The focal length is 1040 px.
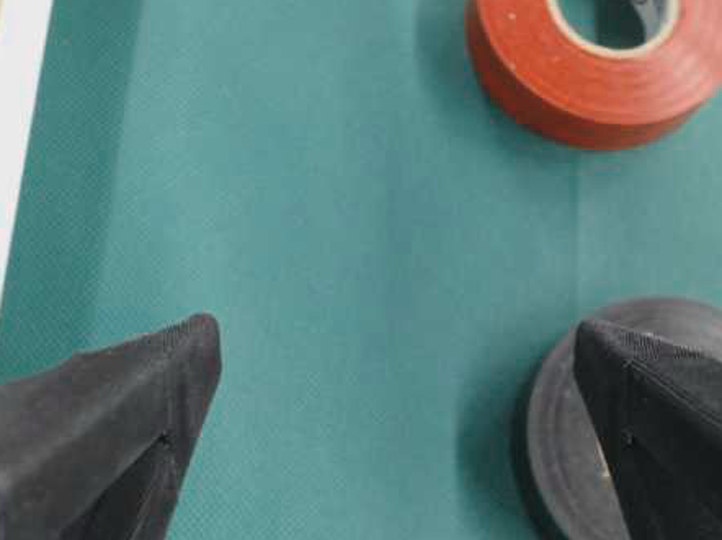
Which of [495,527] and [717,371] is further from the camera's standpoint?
[495,527]

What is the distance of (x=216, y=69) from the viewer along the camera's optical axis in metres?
0.279

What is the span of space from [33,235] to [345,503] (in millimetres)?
102

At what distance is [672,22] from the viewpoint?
27.8cm

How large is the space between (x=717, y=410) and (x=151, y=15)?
0.211 meters

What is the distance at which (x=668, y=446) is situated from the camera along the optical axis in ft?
0.411

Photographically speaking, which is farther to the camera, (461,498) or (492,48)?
(492,48)

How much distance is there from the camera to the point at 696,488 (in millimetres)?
116

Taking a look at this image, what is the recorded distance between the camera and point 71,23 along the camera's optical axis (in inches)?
10.96

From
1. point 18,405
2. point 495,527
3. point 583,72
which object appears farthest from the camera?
point 583,72

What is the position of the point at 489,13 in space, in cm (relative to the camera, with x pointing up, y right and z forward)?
(6.7, 3.4, 27.4)

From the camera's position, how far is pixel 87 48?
0.908 ft

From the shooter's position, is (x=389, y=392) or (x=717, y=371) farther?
(x=389, y=392)

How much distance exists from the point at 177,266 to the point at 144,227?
0.044 ft

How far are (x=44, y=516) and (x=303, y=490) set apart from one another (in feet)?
0.492

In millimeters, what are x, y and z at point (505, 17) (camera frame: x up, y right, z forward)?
(66, 38, 274)

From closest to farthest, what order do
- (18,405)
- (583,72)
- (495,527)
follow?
(18,405) < (495,527) < (583,72)

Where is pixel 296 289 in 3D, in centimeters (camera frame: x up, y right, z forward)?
(-0.5, -1.6, 26.3)

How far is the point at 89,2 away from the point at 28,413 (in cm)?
19.2

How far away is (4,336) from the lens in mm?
251

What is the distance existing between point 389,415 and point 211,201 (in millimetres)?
71

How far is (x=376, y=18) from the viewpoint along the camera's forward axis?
0.951 ft

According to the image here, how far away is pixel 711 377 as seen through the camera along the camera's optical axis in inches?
4.96
